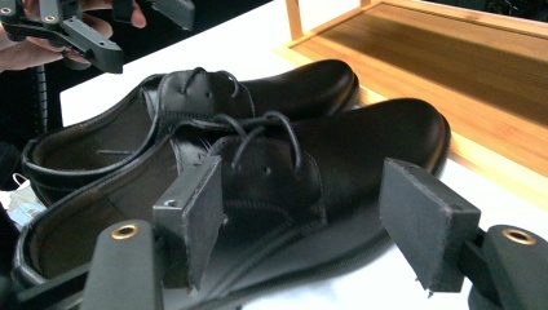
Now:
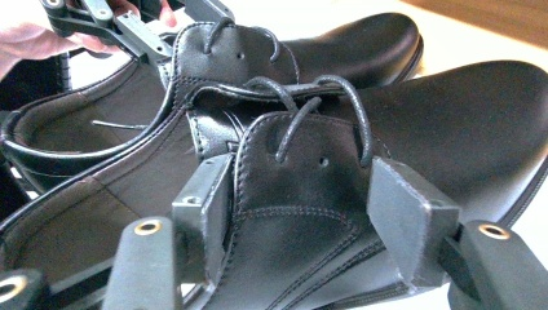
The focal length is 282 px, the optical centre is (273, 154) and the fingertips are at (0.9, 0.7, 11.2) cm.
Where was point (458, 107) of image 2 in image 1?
[370, 133]
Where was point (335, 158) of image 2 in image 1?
[275, 167]
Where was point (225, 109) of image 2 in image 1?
[199, 137]
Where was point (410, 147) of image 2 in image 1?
[332, 160]
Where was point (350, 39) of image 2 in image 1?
[298, 80]
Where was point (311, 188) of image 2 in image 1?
[258, 188]
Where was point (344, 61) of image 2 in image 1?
[293, 97]
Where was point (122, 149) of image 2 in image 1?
[119, 166]
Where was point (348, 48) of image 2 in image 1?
[296, 87]
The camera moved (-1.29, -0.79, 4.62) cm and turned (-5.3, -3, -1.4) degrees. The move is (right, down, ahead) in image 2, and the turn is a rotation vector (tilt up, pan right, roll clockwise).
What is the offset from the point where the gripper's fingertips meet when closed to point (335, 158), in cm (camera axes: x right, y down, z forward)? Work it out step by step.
Match in image 1: (275, 167)
Lens distortion: small
Without the rotation = (275, 167) rotated by (5.3, 3, 1.4) degrees = (290, 141)
Parallax in x = 290 − 335 = -45 px
Pixels from centre = 290 − 273 = 17 px
Depth = (focal length × move right − pixels from centre × move ahead) / parallax = (282 × (-1.29) − 17 × 4.62) / (-45) = (-363.78 − 78.54) / (-45) = -442.32 / (-45) = 9.8 cm
Right of the camera = (x − centre x) × depth / focal length = (335 − 273) × 9.8 / 282 = 2.2 cm
Down from the camera = (y − centre y) × depth / focal length = (158 − 154) × 9.8 / 282 = 0.1 cm
Offset = (right, down, depth) − fingertips = (2.2, 0.1, 9.8) − (0.9, 0.7, 11.2) = (1.3, -0.6, -1.4) cm
Between the fingers? yes
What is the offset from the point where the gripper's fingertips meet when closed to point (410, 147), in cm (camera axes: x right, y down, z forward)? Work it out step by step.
Match in image 1: (332, 160)
Lens distortion: small
Without the rotation = (332, 160) rotated by (5.3, 3, 1.4) degrees = (348, 135)
Parallax in x = 348 − 410 = -62 px
Pixels from centre = 348 − 273 = 75 px
Depth = (focal length × move right − pixels from centre × move ahead) / parallax = (282 × (-1.29) − 75 × 4.62) / (-62) = (-363.78 − 346.5) / (-62) = -710.28 / (-62) = 11.5 cm
Right of the camera = (x − centre x) × depth / focal length = (410 − 273) × 11.5 / 282 = 5.6 cm
Down from the camera = (y − centre y) × depth / focal length = (147 − 154) × 11.5 / 282 = -0.3 cm
Offset = (right, down, depth) − fingertips = (5.6, -0.3, 11.5) − (0.9, 0.7, 11.2) = (4.7, -1.0, 0.3) cm
Between the fingers? maybe
